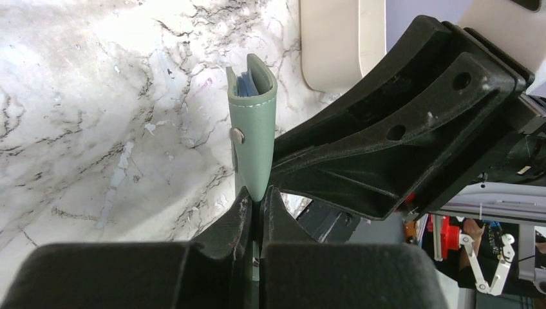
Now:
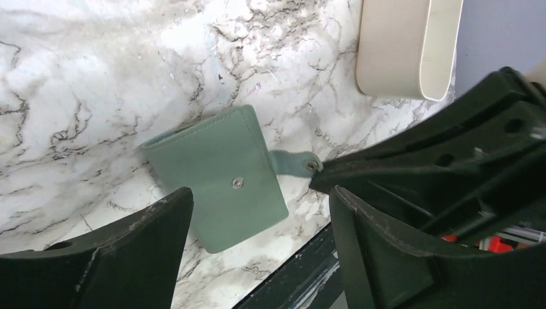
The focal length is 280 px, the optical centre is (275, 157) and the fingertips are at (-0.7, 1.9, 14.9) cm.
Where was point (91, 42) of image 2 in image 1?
[17, 30]
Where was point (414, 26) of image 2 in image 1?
[349, 21]
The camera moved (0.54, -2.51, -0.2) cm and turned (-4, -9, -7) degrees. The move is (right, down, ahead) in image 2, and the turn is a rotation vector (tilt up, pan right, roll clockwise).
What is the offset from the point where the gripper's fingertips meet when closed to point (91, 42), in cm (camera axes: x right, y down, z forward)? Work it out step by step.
In image 1: (17, 30)
Lens distortion: small
Without the rotation = (17, 30) rotated by (4, 9, 7) degrees = (97, -4)
Parallax in y = -4 − 42 = -46 px
Pixels from centre = -4 − 157 = -161 px
Depth = (focal length × move down − pixels from centre × move ahead) ÷ parallax = (280 × (-2.51) − (-161) × (-0.2)) ÷ (-46) = (-702.8 − 32.2) ÷ (-46) = -735 ÷ (-46) = 16.0 cm
Right of the camera ≈ -10.7 cm
Down from the camera ≈ -6.7 cm
Offset = (right, down, depth) − fingertips = (-10.7, -6.7, 16.0) − (-0.7, 1.9, 14.9) = (-10.0, -8.6, 1.1) cm
Would closing now pinch that exact spot? no
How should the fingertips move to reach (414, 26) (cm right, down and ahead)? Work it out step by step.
In image 1: (349, 21)
Lens distortion: small
Without the rotation = (349, 21) rotated by (4, 9, 7) degrees = (422, 0)
Parallax in y = 0 − 26 = -26 px
Pixels from centre = 0 − 157 = -157 px
Depth = (focal length × move down − pixels from centre × move ahead) ÷ parallax = (280 × (-2.51) − (-157) × (-0.2)) ÷ (-26) = (-702.8 − 31.4) ÷ (-26) = -734.2 ÷ (-26) = 28.2 cm
Right of the camera ≈ 14.2 cm
Down from the camera ≈ -13.4 cm
Offset = (right, down, depth) − fingertips = (14.2, -13.4, 28.2) − (-0.7, 1.9, 14.9) = (14.9, -15.3, 13.3) cm
Would closing now pinch that exact spot? no
